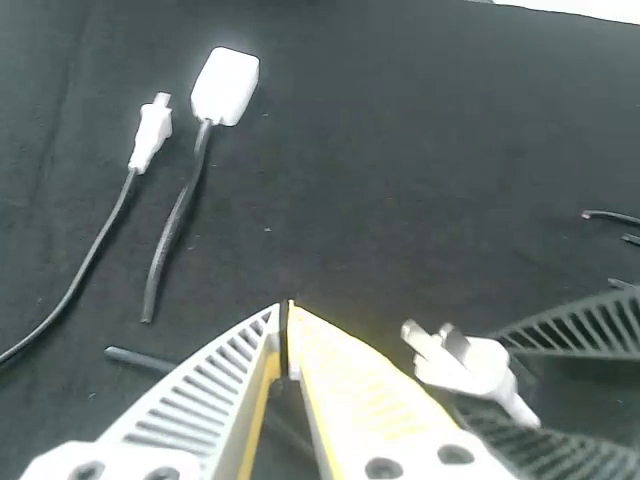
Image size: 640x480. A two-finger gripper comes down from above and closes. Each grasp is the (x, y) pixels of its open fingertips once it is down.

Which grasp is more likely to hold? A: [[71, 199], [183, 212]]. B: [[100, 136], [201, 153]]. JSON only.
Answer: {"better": "B", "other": "slips"}

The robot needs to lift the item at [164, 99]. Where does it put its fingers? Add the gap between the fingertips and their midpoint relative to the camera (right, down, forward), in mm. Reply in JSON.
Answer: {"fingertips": [[120, 130], [185, 143]], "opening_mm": 39, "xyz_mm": [-95, -59, 278]}

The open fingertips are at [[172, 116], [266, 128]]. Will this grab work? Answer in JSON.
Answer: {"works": false, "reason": "slips"}

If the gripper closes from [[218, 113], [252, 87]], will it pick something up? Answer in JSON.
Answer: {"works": false, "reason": "too_narrow"}

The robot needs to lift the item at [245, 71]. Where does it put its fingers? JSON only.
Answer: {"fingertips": [[185, 85], [263, 109]]}

